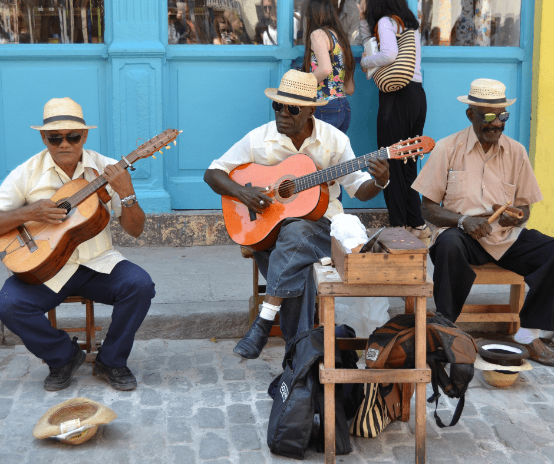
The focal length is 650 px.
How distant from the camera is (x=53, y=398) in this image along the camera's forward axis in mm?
3283

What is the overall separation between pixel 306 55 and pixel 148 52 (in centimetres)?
127

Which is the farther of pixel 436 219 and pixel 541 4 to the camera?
pixel 541 4

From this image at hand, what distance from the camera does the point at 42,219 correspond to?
3.35m

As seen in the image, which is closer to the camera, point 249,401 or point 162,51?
point 249,401

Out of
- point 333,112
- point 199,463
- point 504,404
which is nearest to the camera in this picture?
point 199,463

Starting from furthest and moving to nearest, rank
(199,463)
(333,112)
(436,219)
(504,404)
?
(333,112), (436,219), (504,404), (199,463)

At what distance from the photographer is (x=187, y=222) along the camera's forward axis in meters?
5.44

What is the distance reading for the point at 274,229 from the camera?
3646mm

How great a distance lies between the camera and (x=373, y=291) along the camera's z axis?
2688 mm

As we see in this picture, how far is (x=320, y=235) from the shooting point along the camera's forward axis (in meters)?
3.58

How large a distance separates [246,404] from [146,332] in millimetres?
1126

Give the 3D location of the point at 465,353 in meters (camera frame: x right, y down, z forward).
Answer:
(0.83, 0.53, 2.84)

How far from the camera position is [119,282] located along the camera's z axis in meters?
3.45

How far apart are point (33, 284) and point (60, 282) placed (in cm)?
14

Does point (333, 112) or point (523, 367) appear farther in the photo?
point (333, 112)

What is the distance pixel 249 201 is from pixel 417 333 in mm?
1374

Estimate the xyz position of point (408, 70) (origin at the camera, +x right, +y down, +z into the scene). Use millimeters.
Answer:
(1000, -1229, 4949)

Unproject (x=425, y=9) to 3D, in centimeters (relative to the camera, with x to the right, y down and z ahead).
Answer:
(130, -195, 566)

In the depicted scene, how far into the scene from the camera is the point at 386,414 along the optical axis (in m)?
2.97

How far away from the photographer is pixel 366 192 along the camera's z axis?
3.70 metres

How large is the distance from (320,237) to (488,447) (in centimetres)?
137

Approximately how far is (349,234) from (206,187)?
2.97 meters
